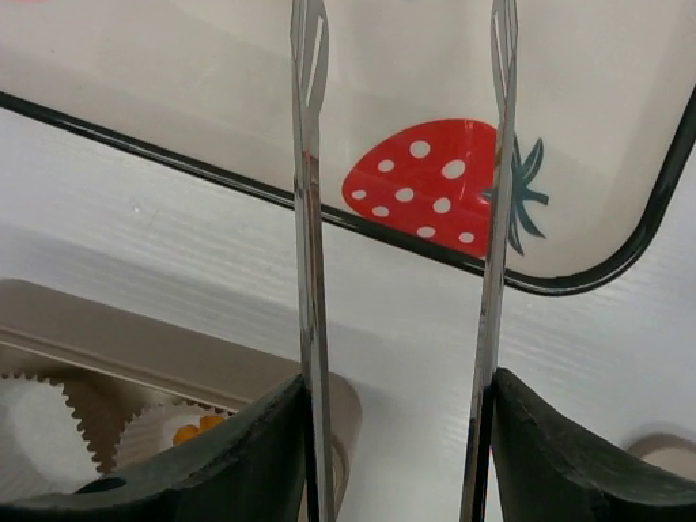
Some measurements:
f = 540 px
In the camera image, which side of the tray located at (x=143, y=362) is the gripper on: left or right?
[A] right
[B] left
A
To put the tray located at (x=143, y=362) where the white paper cup located at (x=34, y=450) is, should it go right or left in the photo?
[A] left
[B] right
A
Would the gripper's fingertips stop short of the tray located at (x=143, y=362) on a forward move of 0.08 metres?
[A] Yes
[B] No
B
Does pushing the gripper 0.04 metres ahead make its fingertips overshoot the white paper cup located at (x=34, y=450)?
[A] No
[B] Yes
B
